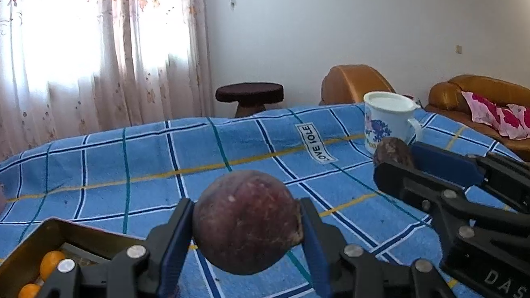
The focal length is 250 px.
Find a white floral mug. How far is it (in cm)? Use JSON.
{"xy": [388, 111], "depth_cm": 34.2}
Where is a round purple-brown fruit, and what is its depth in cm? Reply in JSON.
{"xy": [246, 217], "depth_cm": 9.3}
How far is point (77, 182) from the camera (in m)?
0.321
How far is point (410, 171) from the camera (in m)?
0.104
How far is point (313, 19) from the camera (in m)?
2.181
